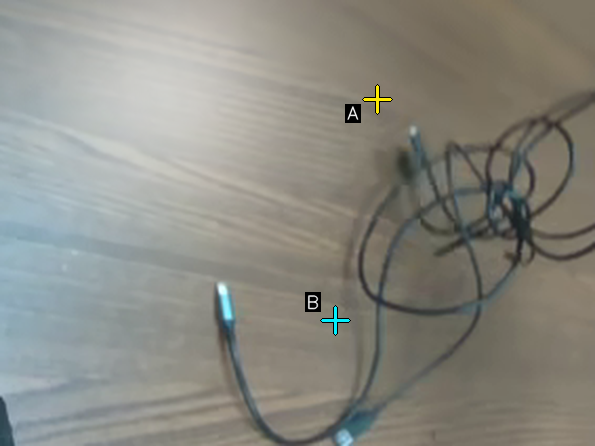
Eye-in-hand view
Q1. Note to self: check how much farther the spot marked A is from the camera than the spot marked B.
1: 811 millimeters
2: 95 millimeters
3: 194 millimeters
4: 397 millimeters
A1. 2

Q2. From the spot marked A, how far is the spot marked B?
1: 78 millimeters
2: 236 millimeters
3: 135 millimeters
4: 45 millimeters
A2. 2

